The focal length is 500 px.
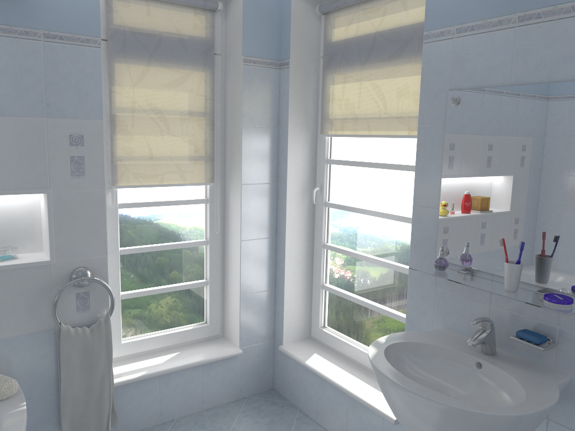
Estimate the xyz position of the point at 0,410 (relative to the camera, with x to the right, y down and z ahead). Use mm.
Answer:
(-1204, 818, 2088)

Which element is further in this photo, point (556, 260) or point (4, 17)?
point (4, 17)

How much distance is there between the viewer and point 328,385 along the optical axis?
2.74 meters

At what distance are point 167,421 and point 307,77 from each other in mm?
2132

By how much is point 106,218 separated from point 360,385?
160cm

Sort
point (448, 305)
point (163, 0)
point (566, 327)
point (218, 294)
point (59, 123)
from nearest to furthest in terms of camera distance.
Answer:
point (566, 327) < point (448, 305) < point (59, 123) < point (163, 0) < point (218, 294)

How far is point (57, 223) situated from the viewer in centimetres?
234

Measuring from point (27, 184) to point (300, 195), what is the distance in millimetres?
1461

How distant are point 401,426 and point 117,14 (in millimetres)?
2438

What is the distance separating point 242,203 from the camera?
2.90m

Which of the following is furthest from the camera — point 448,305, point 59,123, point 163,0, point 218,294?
point 218,294

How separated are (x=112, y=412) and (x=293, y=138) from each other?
70.3 inches

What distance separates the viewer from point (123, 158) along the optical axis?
2.64m

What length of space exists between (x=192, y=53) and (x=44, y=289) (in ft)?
4.80

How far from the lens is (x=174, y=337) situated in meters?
2.98

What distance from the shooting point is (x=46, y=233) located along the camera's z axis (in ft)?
7.81

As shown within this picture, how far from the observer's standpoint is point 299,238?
9.98 feet

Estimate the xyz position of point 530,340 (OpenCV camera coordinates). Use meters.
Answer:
(0.81, 0.42, 1.66)

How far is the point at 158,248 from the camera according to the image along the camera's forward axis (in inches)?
112

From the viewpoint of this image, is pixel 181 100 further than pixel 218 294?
No

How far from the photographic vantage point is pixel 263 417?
9.48 feet

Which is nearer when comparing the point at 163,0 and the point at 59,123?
the point at 59,123

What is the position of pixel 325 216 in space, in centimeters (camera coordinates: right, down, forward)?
(23, 1, 299)
